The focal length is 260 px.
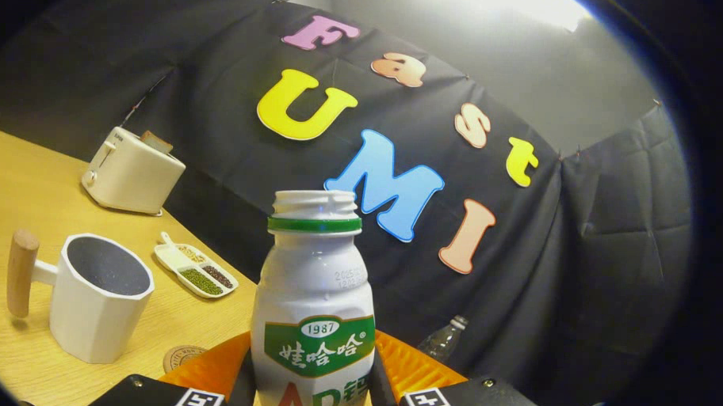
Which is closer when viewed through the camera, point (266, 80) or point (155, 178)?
point (155, 178)

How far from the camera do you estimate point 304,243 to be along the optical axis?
3.70 inches

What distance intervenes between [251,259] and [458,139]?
2.784ft

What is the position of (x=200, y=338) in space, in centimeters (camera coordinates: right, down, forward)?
(-17.2, 16.9, 20.7)

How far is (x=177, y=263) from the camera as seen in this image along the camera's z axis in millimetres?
331

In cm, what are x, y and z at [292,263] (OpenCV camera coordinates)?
(-2.5, 2.6, 9.2)

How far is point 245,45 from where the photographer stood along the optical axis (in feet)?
2.742

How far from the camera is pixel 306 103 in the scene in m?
0.823

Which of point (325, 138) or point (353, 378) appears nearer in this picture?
point (353, 378)

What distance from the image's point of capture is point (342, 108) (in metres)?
0.840

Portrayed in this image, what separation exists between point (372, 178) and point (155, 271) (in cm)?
65.3

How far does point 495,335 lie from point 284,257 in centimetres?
93.1

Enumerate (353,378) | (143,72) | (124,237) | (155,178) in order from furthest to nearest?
(143,72) → (155,178) → (124,237) → (353,378)

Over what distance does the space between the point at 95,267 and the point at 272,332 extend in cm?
15.4

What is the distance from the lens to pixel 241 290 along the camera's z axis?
0.408m

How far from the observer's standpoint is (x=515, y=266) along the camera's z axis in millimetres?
822

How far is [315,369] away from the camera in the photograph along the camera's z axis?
79 millimetres

